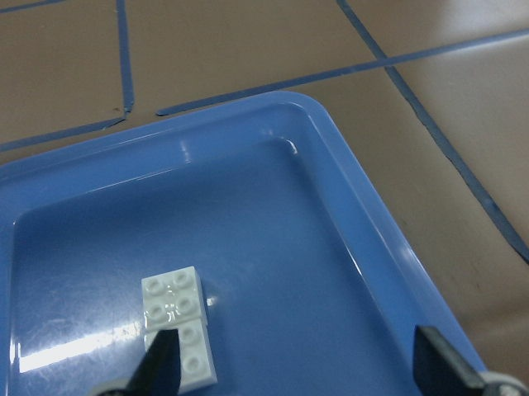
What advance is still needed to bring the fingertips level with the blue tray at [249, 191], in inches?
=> Roughly 5.2 inches.
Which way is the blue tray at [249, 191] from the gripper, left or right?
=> Left for the blue tray at [249, 191].
